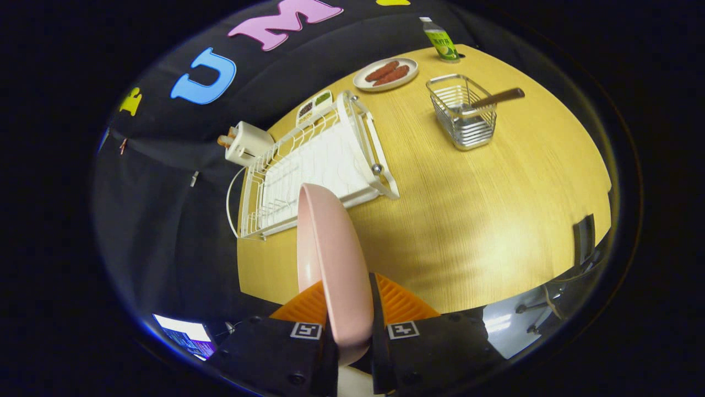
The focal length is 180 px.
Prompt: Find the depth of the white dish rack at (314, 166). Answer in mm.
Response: 394 mm

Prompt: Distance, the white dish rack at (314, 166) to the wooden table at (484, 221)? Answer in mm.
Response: 356 mm

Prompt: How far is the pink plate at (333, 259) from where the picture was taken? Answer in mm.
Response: 93 mm

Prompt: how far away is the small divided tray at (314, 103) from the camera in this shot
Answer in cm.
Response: 48 cm

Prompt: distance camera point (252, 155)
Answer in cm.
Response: 48 cm

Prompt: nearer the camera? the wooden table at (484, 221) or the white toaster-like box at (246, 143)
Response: the wooden table

